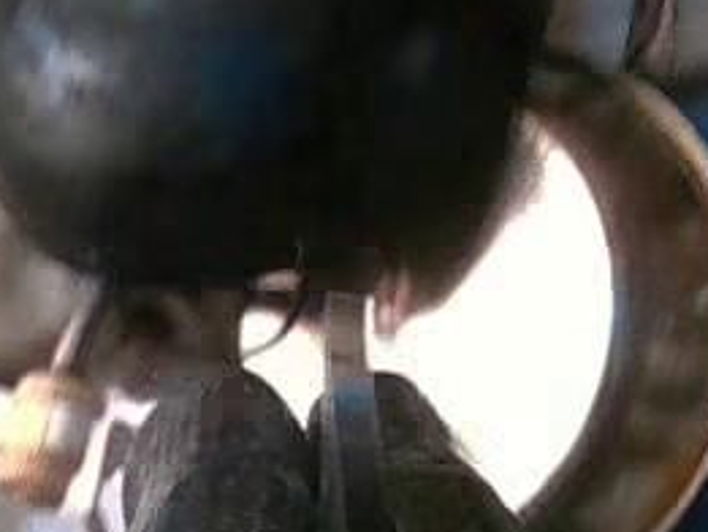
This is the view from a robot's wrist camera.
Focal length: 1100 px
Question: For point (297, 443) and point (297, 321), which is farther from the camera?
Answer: point (297, 321)

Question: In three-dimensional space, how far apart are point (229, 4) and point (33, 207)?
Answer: 13.9 centimetres

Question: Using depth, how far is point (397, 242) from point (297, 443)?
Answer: 43.0 centimetres

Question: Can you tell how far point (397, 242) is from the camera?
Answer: 50.7 centimetres

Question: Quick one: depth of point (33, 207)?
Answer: 51.3 centimetres

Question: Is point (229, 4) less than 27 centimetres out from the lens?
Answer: no

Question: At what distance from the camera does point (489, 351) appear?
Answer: 49.3 centimetres

